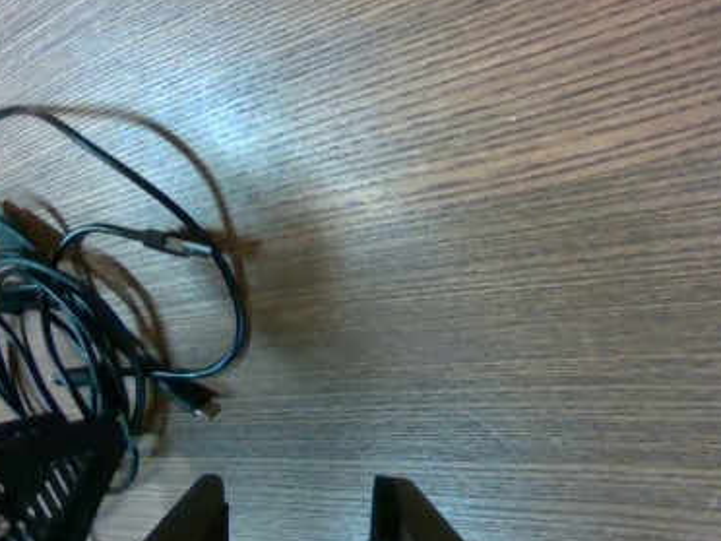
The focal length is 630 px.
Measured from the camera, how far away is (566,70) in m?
0.173

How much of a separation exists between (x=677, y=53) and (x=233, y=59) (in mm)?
134

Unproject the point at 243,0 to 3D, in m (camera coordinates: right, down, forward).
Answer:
(-0.039, -0.090, 0.208)

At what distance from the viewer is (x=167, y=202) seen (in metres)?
0.236

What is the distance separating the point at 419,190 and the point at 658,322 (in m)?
0.076

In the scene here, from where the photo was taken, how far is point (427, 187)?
0.639 feet

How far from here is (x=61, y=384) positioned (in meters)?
0.281

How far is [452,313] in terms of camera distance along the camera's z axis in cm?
19.9

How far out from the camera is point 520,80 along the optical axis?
17.8 centimetres

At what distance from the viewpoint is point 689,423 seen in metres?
0.177

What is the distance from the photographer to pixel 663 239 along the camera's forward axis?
6.74 inches

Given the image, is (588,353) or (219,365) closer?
(588,353)

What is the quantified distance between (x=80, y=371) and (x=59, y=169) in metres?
0.090

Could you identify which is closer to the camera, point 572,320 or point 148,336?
point 572,320

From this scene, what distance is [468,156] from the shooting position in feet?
0.617

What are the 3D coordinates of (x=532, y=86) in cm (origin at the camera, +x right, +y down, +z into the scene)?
(4.7, -5.1, 17.7)

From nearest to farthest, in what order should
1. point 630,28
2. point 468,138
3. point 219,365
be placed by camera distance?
point 630,28 < point 468,138 < point 219,365

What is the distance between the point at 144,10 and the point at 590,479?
0.718 feet

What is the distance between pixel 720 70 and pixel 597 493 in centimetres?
12.0

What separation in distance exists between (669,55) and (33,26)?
235 millimetres

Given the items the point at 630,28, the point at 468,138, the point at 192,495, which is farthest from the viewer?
the point at 468,138

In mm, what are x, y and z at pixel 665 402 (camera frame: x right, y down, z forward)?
(83, 36, 179)

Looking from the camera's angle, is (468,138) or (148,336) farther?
(148,336)
